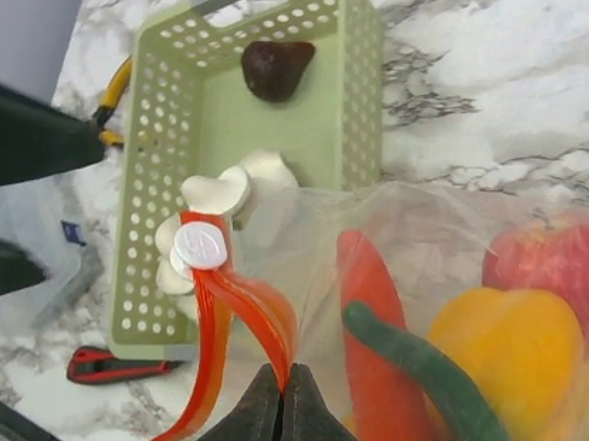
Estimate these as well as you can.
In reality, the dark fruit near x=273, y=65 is 5 centimetres wide.
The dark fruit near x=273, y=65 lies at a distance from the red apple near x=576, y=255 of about 29 centimetres.
